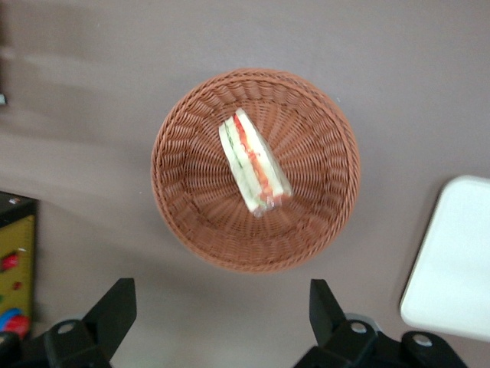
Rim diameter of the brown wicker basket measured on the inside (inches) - 10.8 in
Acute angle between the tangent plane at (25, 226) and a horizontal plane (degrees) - 88°
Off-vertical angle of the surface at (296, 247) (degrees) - 32°
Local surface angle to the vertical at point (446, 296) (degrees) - 89°
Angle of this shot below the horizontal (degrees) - 76°
